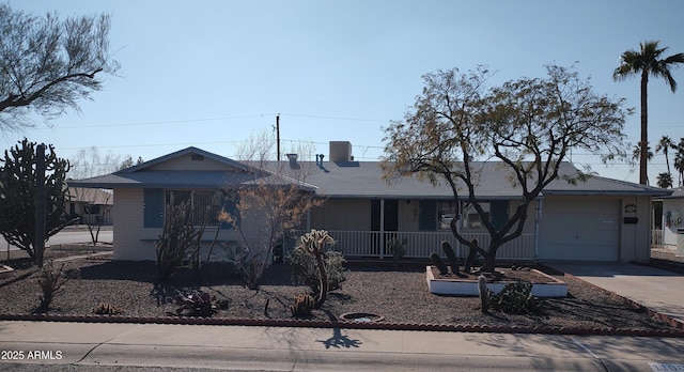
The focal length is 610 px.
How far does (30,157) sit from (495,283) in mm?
13725

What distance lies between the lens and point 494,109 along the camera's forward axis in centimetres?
1355

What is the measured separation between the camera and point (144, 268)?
16.9 m

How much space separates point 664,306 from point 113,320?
33.5 feet

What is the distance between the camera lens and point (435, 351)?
8.24 metres

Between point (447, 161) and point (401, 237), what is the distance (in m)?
5.94

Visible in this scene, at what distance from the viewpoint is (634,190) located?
1927 cm

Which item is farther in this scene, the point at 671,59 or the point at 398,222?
the point at 671,59

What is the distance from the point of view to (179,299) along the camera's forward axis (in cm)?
1091

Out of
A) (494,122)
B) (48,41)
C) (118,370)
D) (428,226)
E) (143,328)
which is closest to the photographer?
(118,370)

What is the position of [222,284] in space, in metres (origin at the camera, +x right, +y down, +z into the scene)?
(-2.79, 2.31, 14.23)

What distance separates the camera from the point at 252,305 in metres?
11.5

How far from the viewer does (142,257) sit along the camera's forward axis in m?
18.8

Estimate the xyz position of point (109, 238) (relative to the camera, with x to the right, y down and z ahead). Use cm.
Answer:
(-1286, 293, 3362)

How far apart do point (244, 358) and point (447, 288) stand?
6.25 metres

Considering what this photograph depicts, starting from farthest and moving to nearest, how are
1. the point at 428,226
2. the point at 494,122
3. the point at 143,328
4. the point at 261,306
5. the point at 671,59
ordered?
the point at 671,59 > the point at 428,226 > the point at 494,122 > the point at 261,306 > the point at 143,328

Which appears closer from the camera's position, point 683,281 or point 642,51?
point 683,281

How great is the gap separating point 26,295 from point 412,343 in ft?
27.8

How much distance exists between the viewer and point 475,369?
24.7 ft

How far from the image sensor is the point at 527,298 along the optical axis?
11.0 metres

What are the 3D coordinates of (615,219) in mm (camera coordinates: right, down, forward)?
(9117, 1124, 20297)

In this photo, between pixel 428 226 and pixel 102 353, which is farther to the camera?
pixel 428 226

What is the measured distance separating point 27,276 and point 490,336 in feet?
38.4
